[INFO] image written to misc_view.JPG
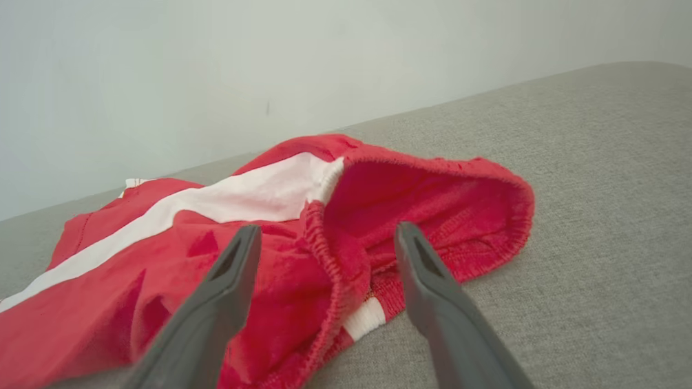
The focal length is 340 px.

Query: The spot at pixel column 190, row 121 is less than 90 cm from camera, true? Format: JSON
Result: {"estimate": true}
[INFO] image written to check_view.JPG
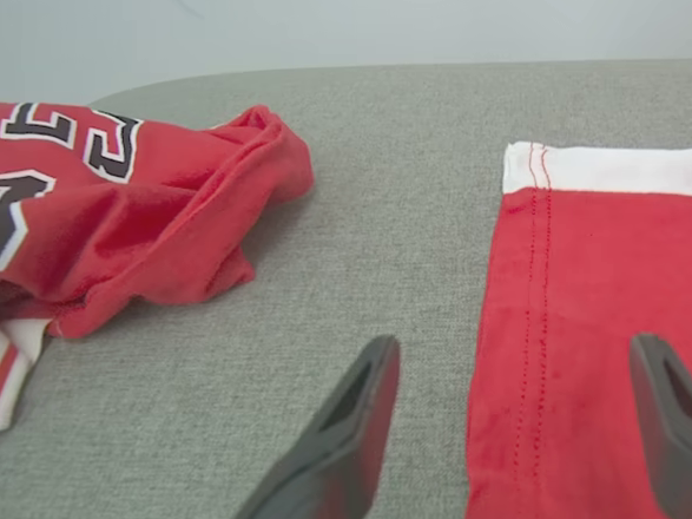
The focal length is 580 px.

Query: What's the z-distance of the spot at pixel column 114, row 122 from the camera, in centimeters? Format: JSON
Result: {"estimate_cm": 28.6}
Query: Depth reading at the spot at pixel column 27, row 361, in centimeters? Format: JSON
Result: {"estimate_cm": 22.2}
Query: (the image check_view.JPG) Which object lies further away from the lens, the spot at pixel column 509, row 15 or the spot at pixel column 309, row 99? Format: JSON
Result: {"estimate": "spot at pixel column 509, row 15"}
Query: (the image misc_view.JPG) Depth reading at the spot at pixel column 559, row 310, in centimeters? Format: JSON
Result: {"estimate_cm": 14.2}
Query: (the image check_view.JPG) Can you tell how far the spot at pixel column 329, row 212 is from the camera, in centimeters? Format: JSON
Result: {"estimate_cm": 26.0}
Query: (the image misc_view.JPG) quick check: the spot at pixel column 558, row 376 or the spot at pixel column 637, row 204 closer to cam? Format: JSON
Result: {"estimate": "spot at pixel column 558, row 376"}
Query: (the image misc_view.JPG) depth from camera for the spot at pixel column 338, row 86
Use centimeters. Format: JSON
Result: {"estimate_cm": 52.8}
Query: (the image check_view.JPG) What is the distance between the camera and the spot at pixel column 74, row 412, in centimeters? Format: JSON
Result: {"estimate_cm": 20.2}
